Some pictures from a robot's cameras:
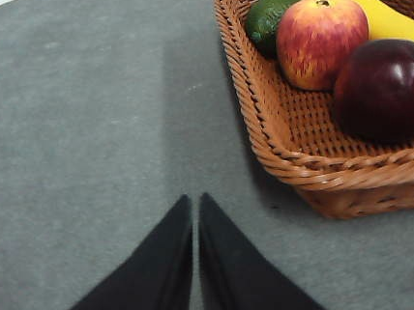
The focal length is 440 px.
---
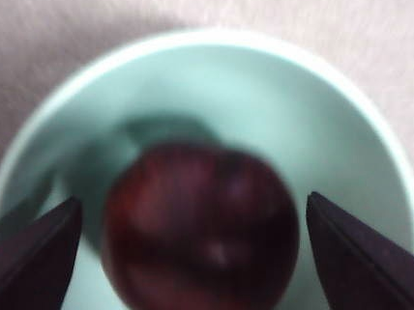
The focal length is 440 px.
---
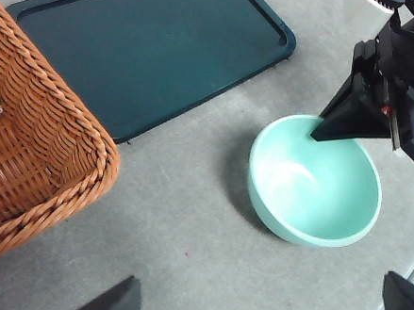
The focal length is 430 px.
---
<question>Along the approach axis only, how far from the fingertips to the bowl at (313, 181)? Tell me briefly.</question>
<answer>29.3 cm from the fingertips.</answer>
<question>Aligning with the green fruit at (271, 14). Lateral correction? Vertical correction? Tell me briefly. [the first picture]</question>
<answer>6.4 cm to the right and 0.8 cm up, roughly.</answer>
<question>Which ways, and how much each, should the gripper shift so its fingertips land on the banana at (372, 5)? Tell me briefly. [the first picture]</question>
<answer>Approximately 14.7 cm to the right, 1.8 cm up and 26.9 cm forward.</answer>
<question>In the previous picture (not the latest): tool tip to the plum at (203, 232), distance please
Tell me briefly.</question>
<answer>The plum at (203, 232) is 0.8 cm away.</answer>
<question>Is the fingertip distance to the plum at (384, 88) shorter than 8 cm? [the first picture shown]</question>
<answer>no</answer>
